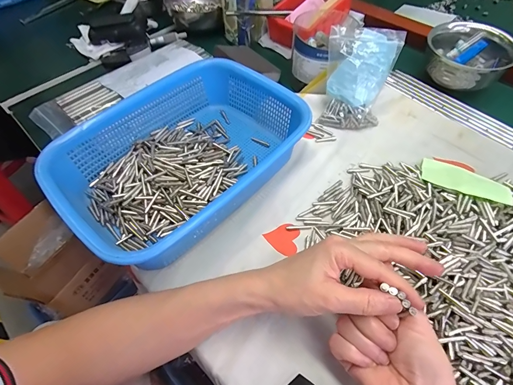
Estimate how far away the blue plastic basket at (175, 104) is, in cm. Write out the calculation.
Edge pixels: (82, 242), (280, 84)
True size ≈ 31.2 cm
Size in pixels = √((280 - 82)² + (242 - 84)²) = 253 px
Focal length ≈ 310 px
Distance = focal length × true size / size in pixels = 310 × 31.2 / 253 = 38.2 cm
